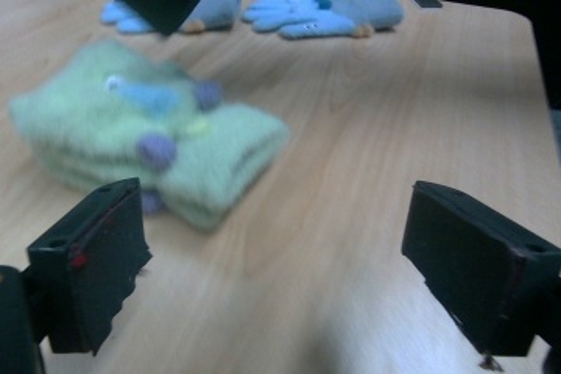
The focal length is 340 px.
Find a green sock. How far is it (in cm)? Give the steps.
Location: (147, 147)
Endpoints: (35, 90), (256, 177)
Size in the image = √((256 - 35)² + (177 - 90)²) = 238 px
Physical size ≈ 10.4 cm
Distance from the camera = focal length · physical size / size in the image = 340 · 10.4 / 238 = 14.9 cm
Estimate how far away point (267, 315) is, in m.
0.13
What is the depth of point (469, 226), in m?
0.07
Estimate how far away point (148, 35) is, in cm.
29.5
